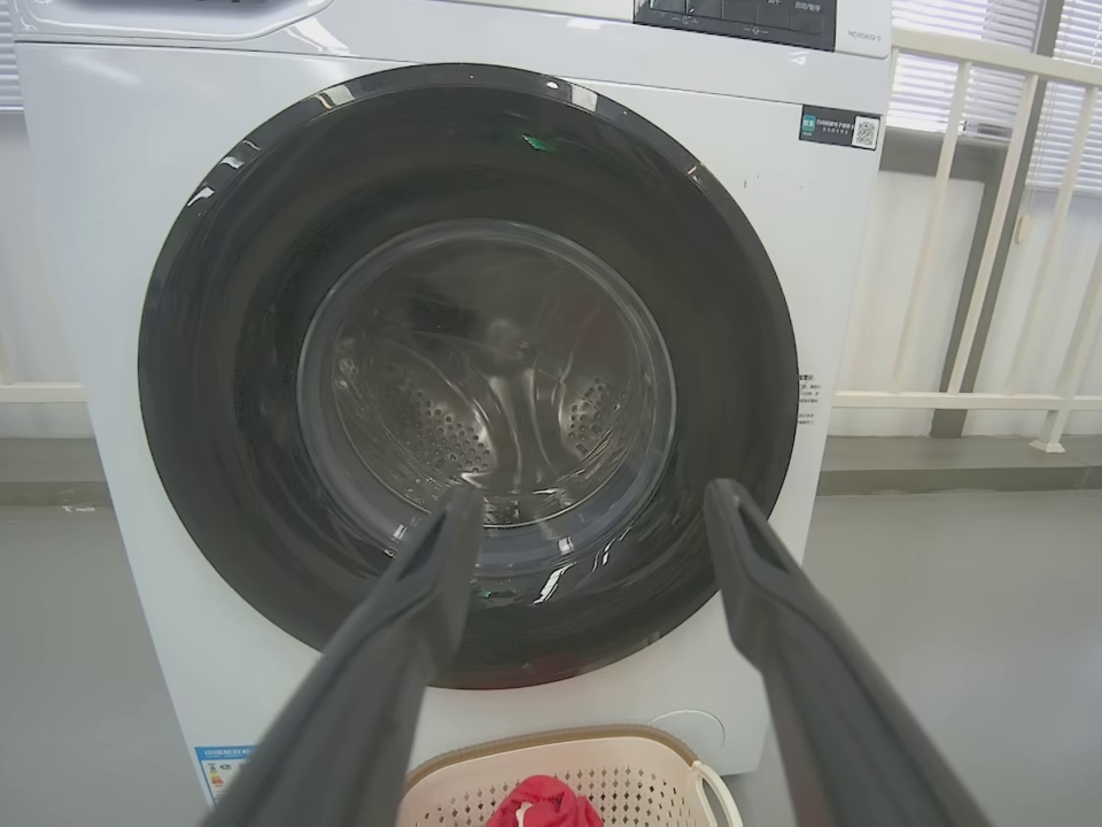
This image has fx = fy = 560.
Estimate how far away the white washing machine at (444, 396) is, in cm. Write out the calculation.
True size ≈ 59.2 cm
Edges: (88, 396), (829, 396)
Apparent size = 829 - 88 = 741 px
Distance = focal length · true size / apparent size = 560 · 59.2 / 741 = 44.7 cm
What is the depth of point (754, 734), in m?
0.635
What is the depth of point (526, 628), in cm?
50.0
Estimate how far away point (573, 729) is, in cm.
56.9
